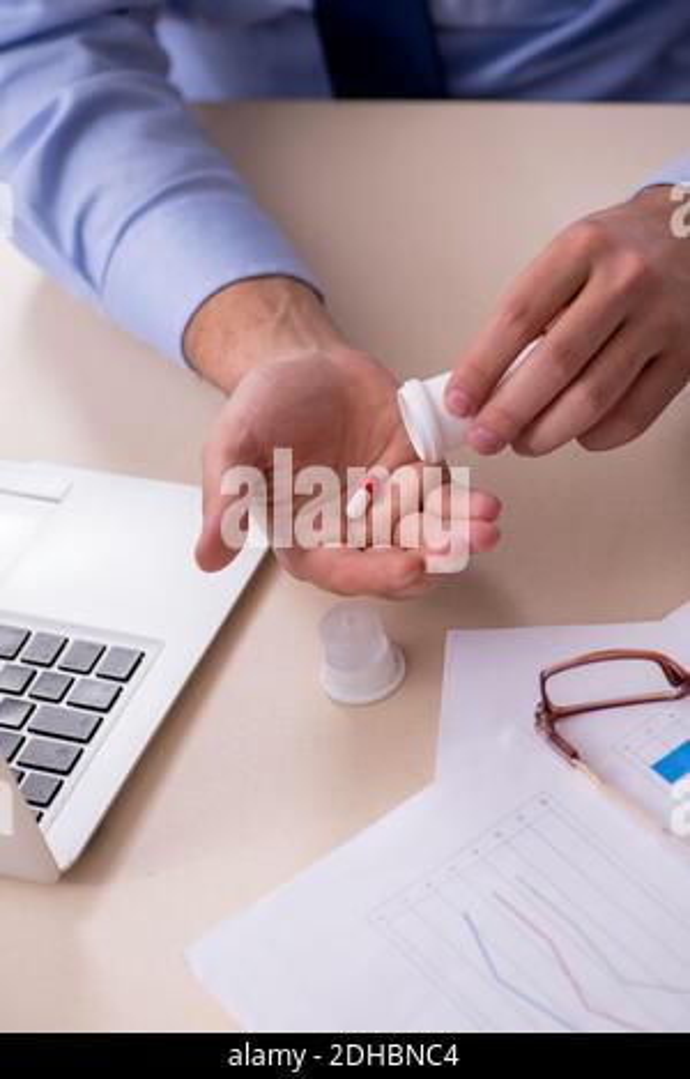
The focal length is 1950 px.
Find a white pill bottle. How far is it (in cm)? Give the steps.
Pixel: (435, 415)
Opposite edges: (410, 438), (539, 337)
Apparent span = √((539 − 410)² + (438 − 337)²) = 164 px
True span ≈ 6.2 cm
Depth = focal length × true span / apparent span = 1950 × 6.2 / 164 = 73.7 cm
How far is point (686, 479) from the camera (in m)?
0.81
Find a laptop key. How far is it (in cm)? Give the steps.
Pixel: (65, 723)
Opposite edges: (33, 718), (100, 725)
Apparent span = √((100 − 33)² + (725 − 718)²) = 67 px
True span ≈ 2.5 cm
Depth = focal length × true span / apparent span = 1950 × 2.5 / 67 = 72.8 cm
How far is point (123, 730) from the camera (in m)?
0.73
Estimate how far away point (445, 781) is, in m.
0.71
